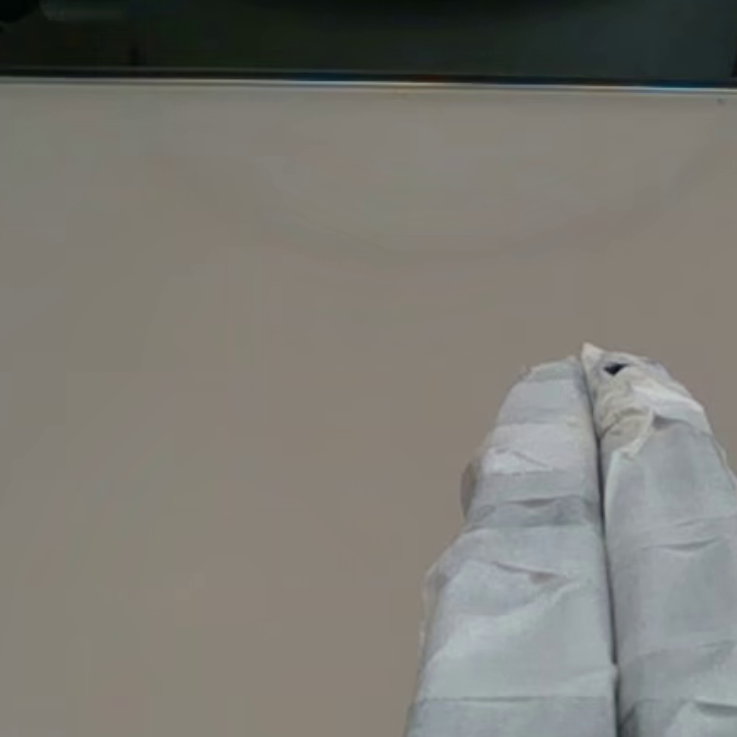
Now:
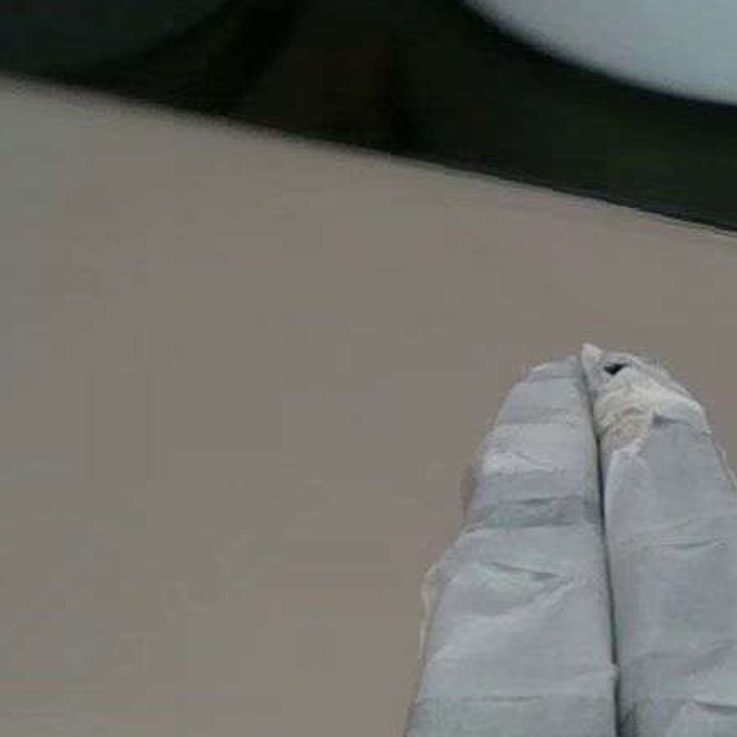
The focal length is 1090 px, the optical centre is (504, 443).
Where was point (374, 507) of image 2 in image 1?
[161, 360]
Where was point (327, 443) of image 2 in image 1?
[102, 316]
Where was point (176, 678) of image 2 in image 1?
out of view
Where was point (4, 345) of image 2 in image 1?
out of view
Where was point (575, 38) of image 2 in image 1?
out of view
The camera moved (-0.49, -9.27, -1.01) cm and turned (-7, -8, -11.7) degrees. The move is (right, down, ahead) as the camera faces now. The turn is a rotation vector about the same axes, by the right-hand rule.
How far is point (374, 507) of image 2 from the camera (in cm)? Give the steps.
Same point in image 1: (161, 360)
Lens distortion: small
Corrected for the turn = (161, 360) rotated by (7, 8, 11.7) degrees = (353, 177)
Disparity in y = 177 - 507 = -330 px
Pixels from centre = 177 - 443 = -266 px
Depth = (focal length * move down - pixels from centre * move ahead) / disparity = (1090 * (-9.27) - (-266) * (-1.01)) / (-330) = (-10104.3 - 268.66) / (-330) = -10372.96 / (-330) = 31.4 cm
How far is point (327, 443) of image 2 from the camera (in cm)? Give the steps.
Same point in image 1: (102, 316)
Lens distortion: small
Corrected for the turn = (102, 316) rotated by (7, 8, 11.7) degrees = (305, 123)
Disparity in y = 123 - 443 = -320 px
Pixels from centre = 123 - 443 = -320 px
Depth = (focal length * move down - pixels from centre * move ahead) / disparity = (1090 * (-9.27) - (-320) * (-1.01)) / (-320) = (-10104.3 - 323.2) / (-320) = -10427.5 / (-320) = 32.6 cm
